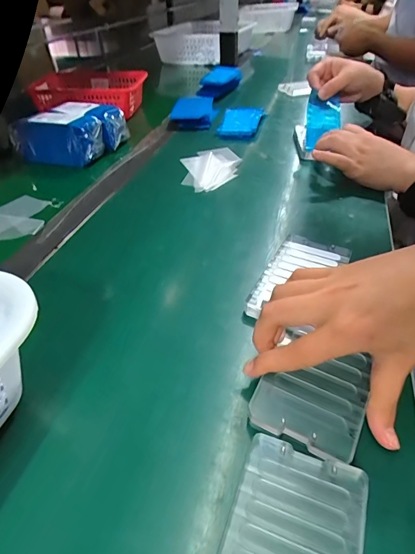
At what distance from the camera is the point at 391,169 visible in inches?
17.97

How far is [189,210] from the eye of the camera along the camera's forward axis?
1.556 ft

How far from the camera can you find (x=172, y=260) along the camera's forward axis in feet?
1.313

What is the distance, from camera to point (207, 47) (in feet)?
3.370

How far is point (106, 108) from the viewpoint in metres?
0.613

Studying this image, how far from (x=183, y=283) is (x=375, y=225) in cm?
23.4

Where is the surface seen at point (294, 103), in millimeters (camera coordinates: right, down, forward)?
(187, -371, 806)

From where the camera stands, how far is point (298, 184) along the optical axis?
1.691 ft

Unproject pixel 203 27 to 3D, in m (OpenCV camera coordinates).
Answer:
(-0.012, -0.774, 1.167)

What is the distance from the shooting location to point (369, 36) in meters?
0.963

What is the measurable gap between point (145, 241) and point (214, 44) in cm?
83.3

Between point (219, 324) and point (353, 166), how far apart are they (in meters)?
0.300

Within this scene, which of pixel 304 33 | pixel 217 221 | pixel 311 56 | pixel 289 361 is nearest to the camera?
pixel 289 361

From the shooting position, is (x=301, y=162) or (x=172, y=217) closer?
(x=172, y=217)

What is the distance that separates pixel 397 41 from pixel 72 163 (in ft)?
2.846

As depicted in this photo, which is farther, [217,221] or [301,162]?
[301,162]

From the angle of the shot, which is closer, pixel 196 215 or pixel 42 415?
pixel 42 415

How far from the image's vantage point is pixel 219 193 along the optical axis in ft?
1.624

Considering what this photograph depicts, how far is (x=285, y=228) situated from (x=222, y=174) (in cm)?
15.0

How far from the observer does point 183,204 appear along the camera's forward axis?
48.7cm

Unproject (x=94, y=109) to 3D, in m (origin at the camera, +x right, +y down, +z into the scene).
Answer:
(-0.180, -0.267, 0.600)

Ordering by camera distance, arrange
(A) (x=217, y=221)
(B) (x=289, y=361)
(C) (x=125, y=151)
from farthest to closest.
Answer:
(C) (x=125, y=151)
(A) (x=217, y=221)
(B) (x=289, y=361)

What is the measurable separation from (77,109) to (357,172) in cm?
43.9
